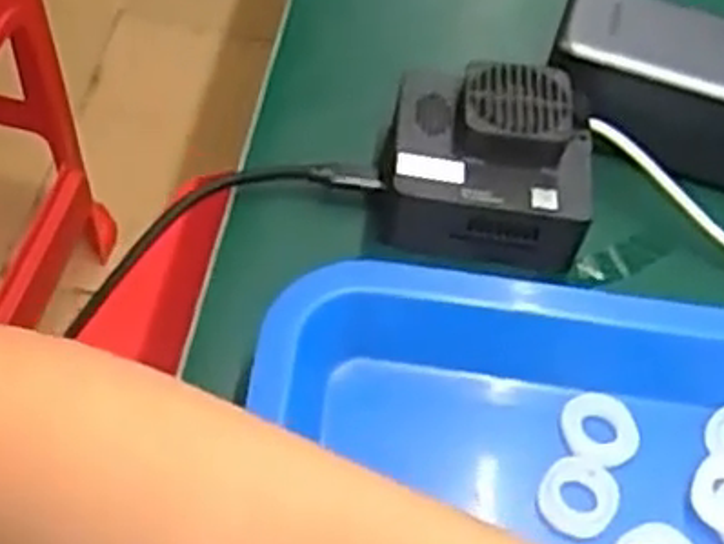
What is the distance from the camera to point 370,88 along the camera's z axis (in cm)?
49.8

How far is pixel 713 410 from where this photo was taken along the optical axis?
1.370 feet

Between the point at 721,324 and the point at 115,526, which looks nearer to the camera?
the point at 115,526

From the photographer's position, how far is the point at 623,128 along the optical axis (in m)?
0.479

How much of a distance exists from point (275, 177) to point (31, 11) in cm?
67.2

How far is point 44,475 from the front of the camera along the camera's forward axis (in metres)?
0.299

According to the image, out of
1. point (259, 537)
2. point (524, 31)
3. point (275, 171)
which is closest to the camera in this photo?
point (259, 537)

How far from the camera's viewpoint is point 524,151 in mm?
445

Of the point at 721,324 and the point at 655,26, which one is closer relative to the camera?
the point at 721,324

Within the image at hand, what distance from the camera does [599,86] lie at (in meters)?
0.475

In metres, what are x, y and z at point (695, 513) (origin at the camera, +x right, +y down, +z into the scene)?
(0.110, 0.080, 0.393)

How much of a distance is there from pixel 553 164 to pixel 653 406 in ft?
0.325

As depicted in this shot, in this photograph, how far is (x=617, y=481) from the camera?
40.0cm

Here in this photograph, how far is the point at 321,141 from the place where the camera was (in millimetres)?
470

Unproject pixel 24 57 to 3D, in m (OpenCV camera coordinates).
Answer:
(-0.332, -0.211, 1.081)

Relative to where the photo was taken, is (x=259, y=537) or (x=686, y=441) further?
(x=686, y=441)

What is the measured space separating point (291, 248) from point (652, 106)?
158 millimetres

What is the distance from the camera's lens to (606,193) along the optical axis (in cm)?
48.6

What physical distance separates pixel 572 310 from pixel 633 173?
4.01 inches

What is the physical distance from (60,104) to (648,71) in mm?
809

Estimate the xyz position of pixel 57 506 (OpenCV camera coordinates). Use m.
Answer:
(-0.081, 0.063, 0.297)

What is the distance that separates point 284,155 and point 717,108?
17.4 cm

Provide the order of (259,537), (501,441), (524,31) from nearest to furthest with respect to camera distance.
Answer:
(259,537) < (501,441) < (524,31)
